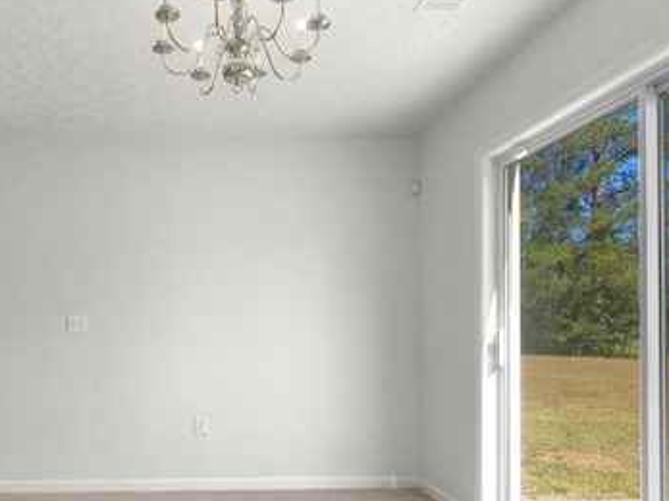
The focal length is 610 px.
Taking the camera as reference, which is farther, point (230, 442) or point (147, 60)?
point (230, 442)

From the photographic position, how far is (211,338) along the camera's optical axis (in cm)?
414

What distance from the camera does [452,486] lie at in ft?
12.4

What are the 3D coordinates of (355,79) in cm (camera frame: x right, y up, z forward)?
(10, 93, 344)

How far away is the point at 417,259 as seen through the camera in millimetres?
4458

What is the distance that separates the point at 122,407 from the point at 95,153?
179 centimetres

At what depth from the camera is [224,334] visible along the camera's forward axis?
416 cm

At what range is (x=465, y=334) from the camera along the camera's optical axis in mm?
3683

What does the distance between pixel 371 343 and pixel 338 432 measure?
26.2 inches

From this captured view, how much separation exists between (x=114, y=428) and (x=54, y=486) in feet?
1.80

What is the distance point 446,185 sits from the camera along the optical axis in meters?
4.03

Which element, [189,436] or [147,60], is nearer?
[147,60]

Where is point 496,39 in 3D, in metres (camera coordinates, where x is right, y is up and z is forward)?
(0.74, 0.98, 3.03)

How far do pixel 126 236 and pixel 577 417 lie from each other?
297 cm

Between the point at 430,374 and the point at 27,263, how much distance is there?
2.87 metres

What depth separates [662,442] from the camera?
236 centimetres

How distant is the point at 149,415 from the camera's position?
13.1 feet

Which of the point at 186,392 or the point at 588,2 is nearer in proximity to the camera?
the point at 588,2

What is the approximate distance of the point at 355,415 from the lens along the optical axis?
426cm

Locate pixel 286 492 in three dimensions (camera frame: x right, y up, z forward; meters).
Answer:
(-0.34, -1.65, 4.03)

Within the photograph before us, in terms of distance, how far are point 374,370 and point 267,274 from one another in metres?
1.03
